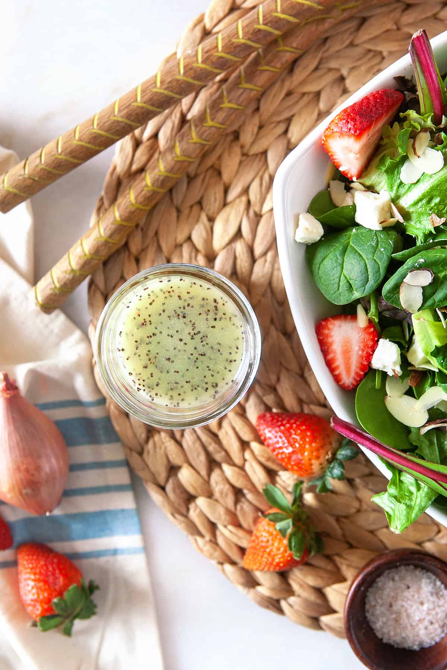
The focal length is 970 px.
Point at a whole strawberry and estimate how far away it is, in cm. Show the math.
Position in the image: (306, 445)
Edge pixels: (257, 417), (343, 469)
Size in the image = sqrt((343 - 257)^2 + (469 - 417)^2) = 100 px
Real size ≈ 4.7 cm
Distance from the camera = focal length * real size / size in the image = 970 * 4.7 / 100 = 45.6 cm
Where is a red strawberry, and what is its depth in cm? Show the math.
Position in the image: (53, 587)
Edge pixels: (21, 545), (74, 618)
Size in the image = sqrt((74 - 21)^2 + (618 - 545)^2) = 90 px
Real size ≈ 4.5 cm
Distance from the camera = focal length * real size / size in the image = 970 * 4.5 / 90 = 48.5 cm
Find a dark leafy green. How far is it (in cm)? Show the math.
Position in the image: (350, 263)
Edge pixels: (315, 282), (396, 234)
Size in the image = sqrt((396 - 315)^2 + (282 - 234)^2) = 94 px
Real size ≈ 3.9 cm
Distance from the camera = focal length * real size / size in the image = 970 * 3.9 / 94 = 40.2 cm
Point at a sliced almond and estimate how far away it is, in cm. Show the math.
Position in the image: (406, 410)
Edge pixels: (384, 397), (425, 423)
Size in the image = sqrt((425 - 384)^2 + (423 - 397)^2) = 49 px
Real size ≈ 2.1 cm
Distance from the camera = focal length * real size / size in the image = 970 * 2.1 / 49 = 41.6 cm
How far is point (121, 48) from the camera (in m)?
0.49
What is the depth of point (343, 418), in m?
0.41
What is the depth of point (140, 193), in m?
0.46
